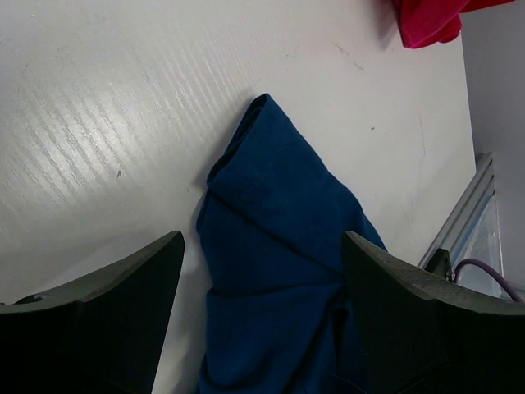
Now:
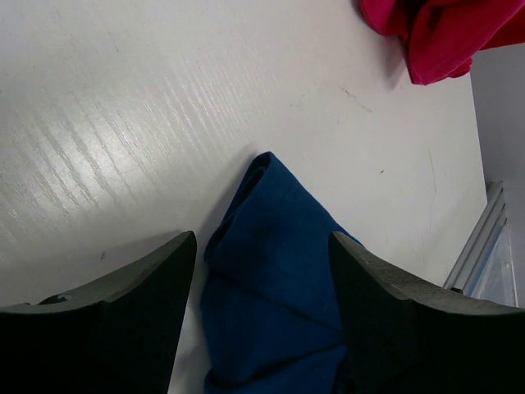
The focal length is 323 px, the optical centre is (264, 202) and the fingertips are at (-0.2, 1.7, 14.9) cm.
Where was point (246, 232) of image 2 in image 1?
[245, 164]
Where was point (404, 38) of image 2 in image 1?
[395, 2]
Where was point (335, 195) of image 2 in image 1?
[327, 145]
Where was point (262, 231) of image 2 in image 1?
[259, 165]
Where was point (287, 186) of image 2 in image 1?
[282, 127]
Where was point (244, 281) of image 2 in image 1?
[241, 208]
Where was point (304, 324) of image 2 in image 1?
[298, 258]
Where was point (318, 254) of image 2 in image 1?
[310, 195]
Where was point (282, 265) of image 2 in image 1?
[277, 199]
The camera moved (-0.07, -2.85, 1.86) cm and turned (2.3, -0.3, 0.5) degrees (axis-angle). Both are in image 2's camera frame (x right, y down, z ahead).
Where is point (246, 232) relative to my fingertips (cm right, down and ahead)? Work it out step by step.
Match in image 1: (245, 164)
Lens distortion: small
With the camera's turn undone = (245, 164) rotated by (-2.3, 0.3, -0.5) degrees = (246, 177)
Shift in y = 177 - 232 = -55 px
Pixels from centre = 177 - 202 = -25 px
Depth = (focal length * move down - pixels from centre * move ahead) / shift = (323 * (-2.85) - (-25) * 1.86) / (-55) = (-920.55 - (-46.5)) / (-55) = -874.05 / (-55) = 15.9 cm
Right of the camera = (x - centre x) * depth / focal length = (246 - 264) * 15.9 / 323 = -0.9 cm
Down from the camera = (y - centre y) * depth / focal length = (232 - 202) * 15.9 / 323 = 1.5 cm
Offset = (right, down, depth) - fingertips = (-0.9, 1.5, 15.9) - (-0.2, 1.7, 14.9) = (-0.7, -0.2, 1.0) cm
Would closing now pinch that exact spot? maybe
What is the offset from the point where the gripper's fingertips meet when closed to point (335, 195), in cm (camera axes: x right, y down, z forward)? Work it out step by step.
Match in image 1: (327, 145)
Lens distortion: small
With the camera's turn undone = (327, 145) rotated by (-2.3, 0.3, -0.5) degrees = (328, 158)
Shift in y = 158 - 195 = -37 px
Pixels from centre = 158 - 202 = -44 px
Depth = (focal length * move down - pixels from centre * move ahead) / shift = (323 * (-2.85) - (-44) * 1.86) / (-37) = (-920.55 - (-81.84)) / (-37) = -838.71 / (-37) = 22.7 cm
Right of the camera = (x - centre x) * depth / focal length = (335 - 264) * 22.7 / 323 = 5.0 cm
Down from the camera = (y - centre y) * depth / focal length = (195 - 202) * 22.7 / 323 = -0.5 cm
Offset = (right, down, depth) - fingertips = (5.0, -0.5, 22.7) - (-0.2, 1.7, 14.9) = (5.2, -2.2, 7.8) cm
Would closing now pinch that exact spot? no
